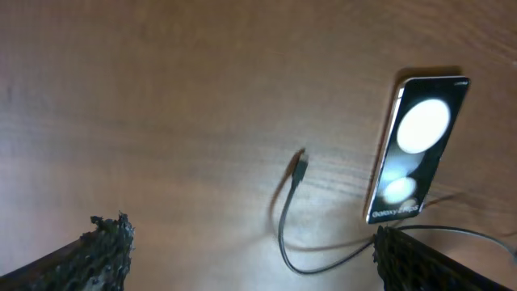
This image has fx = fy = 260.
### With respect to the gripper, is the phone at pixel (430, 96) located on the left or on the right?
right

### Distance from the jaw tips to the phone at pixel (430, 96) along the approach axis? Give it in inches. Roughly is fine. Number only.
7

